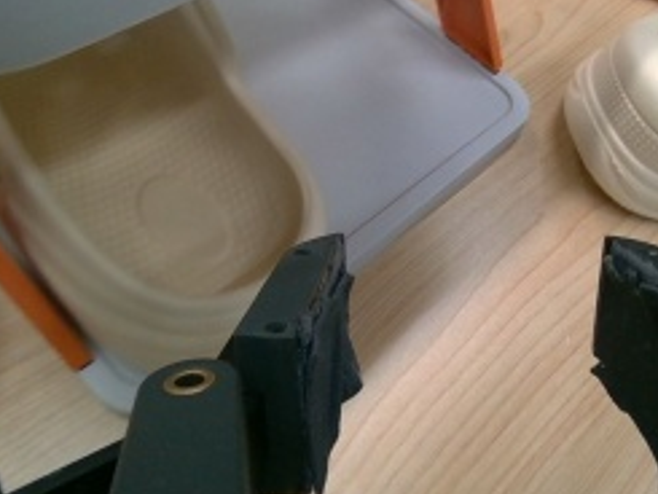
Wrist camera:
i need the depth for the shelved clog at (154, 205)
21.0cm
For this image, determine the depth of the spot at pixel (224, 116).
21.4cm
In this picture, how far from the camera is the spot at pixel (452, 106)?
28.9cm
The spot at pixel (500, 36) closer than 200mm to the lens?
no
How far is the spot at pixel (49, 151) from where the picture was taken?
21.9cm
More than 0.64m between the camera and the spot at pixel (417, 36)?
no
